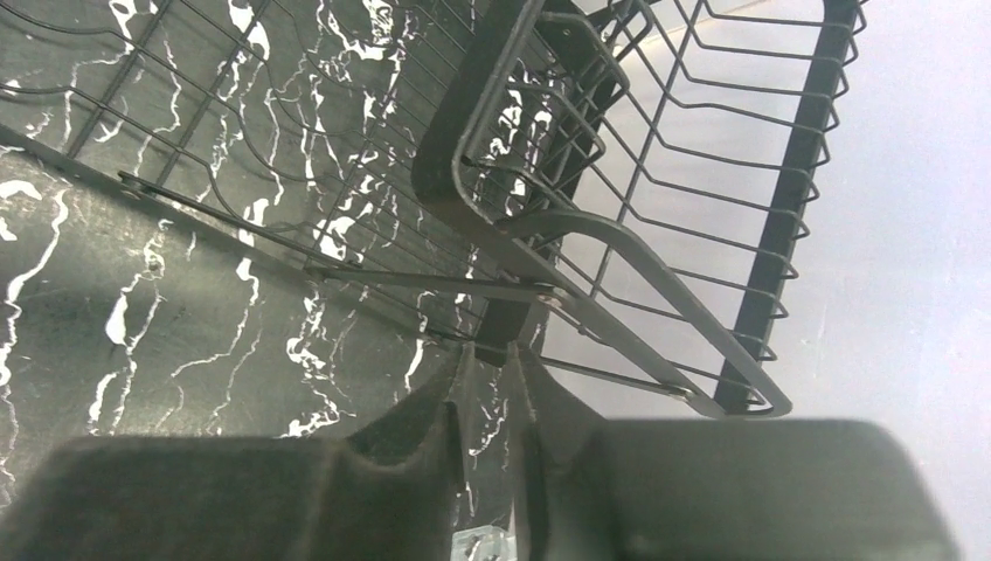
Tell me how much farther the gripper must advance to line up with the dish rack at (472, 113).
2.5 centimetres more.
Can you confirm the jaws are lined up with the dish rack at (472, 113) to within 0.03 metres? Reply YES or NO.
NO
